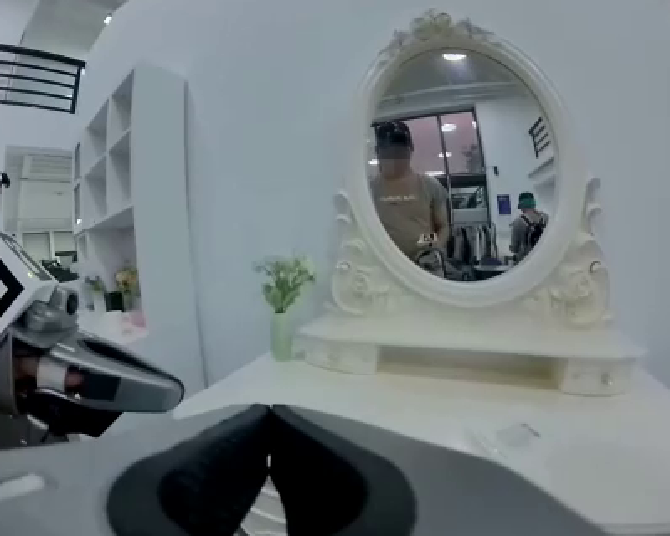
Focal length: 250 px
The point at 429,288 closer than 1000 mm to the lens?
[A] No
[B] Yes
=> B
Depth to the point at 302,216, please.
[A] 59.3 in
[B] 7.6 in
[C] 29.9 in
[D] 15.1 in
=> C
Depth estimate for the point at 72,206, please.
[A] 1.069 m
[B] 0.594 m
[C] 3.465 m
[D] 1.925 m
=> A
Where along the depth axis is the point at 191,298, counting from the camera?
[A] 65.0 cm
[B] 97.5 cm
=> B
